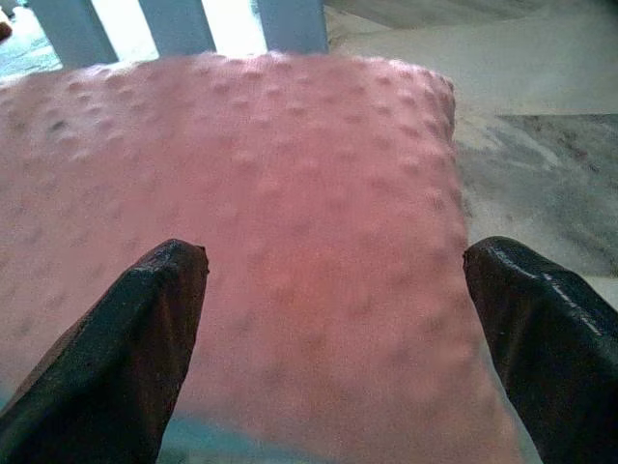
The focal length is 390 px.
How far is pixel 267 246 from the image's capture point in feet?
0.472

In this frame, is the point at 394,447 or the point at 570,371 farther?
the point at 394,447

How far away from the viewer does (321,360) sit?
0.397 ft

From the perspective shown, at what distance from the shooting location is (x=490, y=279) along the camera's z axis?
90mm

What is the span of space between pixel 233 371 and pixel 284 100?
0.132 m

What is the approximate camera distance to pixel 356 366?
119mm

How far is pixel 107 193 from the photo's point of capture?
0.557ft

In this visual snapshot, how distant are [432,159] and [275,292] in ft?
0.297

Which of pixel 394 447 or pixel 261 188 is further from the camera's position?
pixel 261 188

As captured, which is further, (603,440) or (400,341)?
(400,341)

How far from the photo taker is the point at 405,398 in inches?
4.56

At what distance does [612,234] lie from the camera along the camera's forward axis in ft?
1.703

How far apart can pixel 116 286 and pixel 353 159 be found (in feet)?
0.381

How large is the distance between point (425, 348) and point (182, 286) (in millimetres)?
78

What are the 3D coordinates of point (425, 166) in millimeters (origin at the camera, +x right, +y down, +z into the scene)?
(50, -27, 166)

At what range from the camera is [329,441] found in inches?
4.45

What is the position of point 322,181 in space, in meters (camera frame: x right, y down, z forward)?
(0.006, -0.020, 0.160)

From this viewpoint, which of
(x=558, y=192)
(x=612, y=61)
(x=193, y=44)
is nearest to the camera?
(x=193, y=44)

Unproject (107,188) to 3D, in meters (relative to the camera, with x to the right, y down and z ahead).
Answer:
(-0.088, -0.019, 0.171)

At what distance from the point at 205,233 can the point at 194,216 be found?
0.41 inches

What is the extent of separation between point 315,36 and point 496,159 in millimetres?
472

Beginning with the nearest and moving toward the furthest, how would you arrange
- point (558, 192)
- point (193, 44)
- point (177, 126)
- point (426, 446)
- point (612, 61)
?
point (426, 446)
point (177, 126)
point (193, 44)
point (558, 192)
point (612, 61)

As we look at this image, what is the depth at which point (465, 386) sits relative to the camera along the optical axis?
0.119 meters
